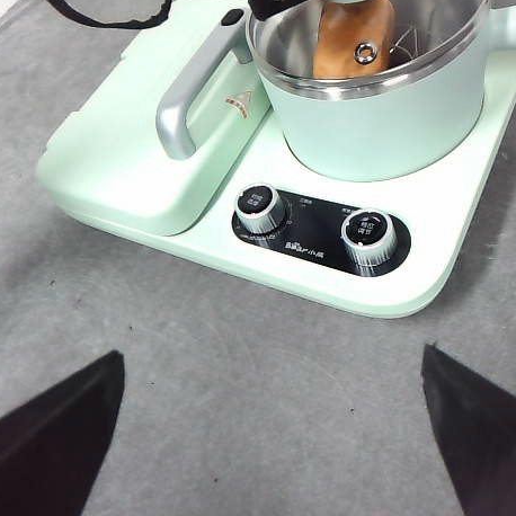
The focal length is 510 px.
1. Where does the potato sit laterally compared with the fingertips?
Should be 5.1 centimetres to the right.
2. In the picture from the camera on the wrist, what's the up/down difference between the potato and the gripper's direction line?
7.9 centimetres up in the wrist view.
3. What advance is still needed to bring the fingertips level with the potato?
Around 25.1 centimetres to go.
